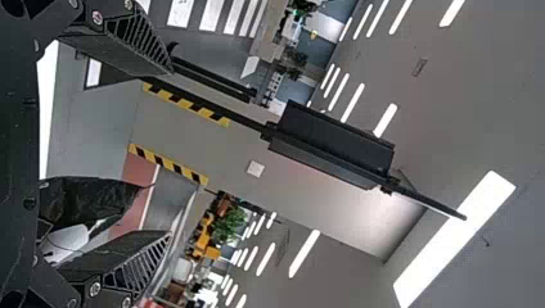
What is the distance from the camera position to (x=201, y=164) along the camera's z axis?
2470mm

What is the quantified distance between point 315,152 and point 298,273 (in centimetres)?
414.8

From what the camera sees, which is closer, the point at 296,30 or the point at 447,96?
the point at 447,96

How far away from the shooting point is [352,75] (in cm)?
757.9

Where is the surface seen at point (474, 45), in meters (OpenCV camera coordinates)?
(2.051, -1.090, 2.798)

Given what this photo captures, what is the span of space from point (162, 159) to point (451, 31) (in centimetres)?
363.9

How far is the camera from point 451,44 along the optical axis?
323.5 cm

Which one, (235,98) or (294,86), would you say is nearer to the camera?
(235,98)

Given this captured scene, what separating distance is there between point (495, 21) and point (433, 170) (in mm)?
1568

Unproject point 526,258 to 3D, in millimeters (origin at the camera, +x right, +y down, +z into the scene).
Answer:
(1384, 582, 1509)

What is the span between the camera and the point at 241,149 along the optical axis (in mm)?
2382

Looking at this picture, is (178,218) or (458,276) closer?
(458,276)

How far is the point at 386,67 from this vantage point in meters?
5.199

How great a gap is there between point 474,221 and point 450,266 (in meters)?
0.359

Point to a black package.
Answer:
[90,196]

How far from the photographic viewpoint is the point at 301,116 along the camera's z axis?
5.359 feet

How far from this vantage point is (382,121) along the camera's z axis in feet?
14.063

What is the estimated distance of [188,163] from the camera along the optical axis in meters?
2.482
